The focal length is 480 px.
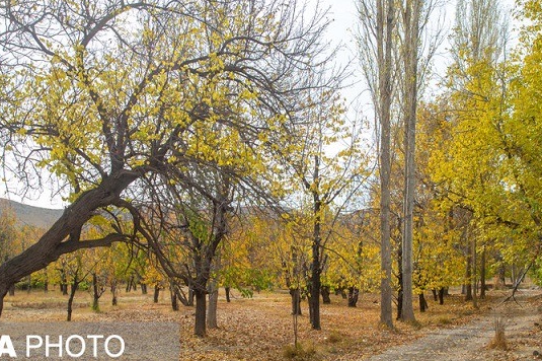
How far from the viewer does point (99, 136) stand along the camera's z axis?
752 centimetres

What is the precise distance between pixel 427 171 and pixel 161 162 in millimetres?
18130

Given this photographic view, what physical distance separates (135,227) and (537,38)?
1334 centimetres

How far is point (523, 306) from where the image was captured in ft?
78.7

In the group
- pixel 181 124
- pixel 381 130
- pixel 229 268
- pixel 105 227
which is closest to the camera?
pixel 181 124

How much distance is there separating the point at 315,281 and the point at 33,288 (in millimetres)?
47197

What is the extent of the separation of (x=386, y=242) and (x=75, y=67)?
1263cm

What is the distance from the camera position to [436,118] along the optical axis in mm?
24417

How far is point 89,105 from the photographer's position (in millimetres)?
7333

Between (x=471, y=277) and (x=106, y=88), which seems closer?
(x=106, y=88)

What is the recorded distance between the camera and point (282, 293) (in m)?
47.8

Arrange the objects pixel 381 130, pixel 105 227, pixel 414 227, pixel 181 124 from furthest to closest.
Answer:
1. pixel 414 227
2. pixel 381 130
3. pixel 105 227
4. pixel 181 124

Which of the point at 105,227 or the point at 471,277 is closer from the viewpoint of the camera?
the point at 105,227

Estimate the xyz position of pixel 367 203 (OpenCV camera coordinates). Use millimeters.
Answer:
(4742, 1128, 23544)

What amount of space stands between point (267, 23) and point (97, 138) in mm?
3222

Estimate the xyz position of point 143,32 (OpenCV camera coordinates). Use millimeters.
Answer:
(-1943, -2251, 7684)

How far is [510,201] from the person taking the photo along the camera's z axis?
14.4m

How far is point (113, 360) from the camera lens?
11818mm

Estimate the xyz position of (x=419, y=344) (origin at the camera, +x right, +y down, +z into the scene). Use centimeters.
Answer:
(428, 471, 1351)

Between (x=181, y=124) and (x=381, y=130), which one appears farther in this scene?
(x=381, y=130)

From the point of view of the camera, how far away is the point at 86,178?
755 cm

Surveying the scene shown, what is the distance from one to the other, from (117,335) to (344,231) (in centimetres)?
921

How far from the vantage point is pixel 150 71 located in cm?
719
